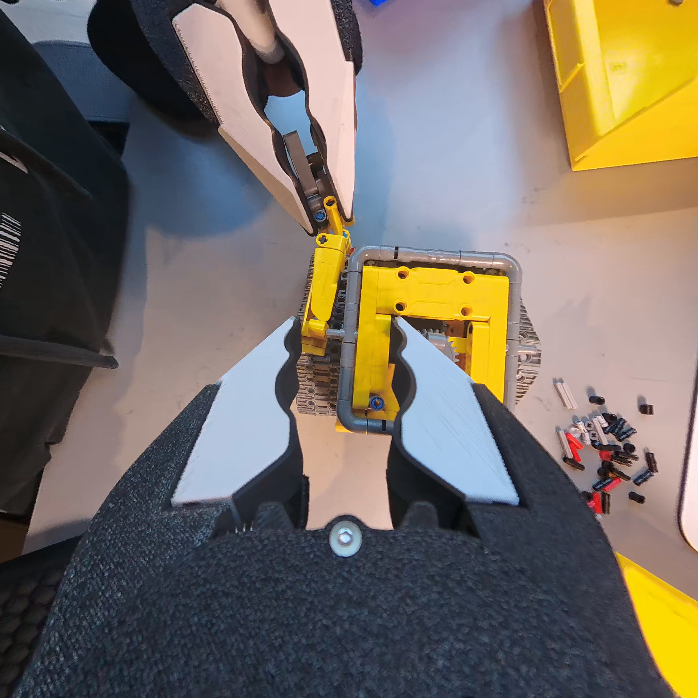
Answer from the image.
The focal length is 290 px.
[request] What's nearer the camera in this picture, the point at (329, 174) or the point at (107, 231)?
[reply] point at (329, 174)
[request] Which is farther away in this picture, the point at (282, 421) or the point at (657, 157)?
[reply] point at (657, 157)
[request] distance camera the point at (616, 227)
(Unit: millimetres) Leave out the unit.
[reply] 264
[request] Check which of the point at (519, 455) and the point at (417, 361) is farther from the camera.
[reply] point at (417, 361)
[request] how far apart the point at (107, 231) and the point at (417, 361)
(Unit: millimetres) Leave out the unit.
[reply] 291
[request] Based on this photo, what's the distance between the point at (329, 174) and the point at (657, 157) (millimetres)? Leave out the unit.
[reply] 310
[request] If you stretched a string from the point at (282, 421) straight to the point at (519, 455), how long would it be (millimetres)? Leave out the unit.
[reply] 60
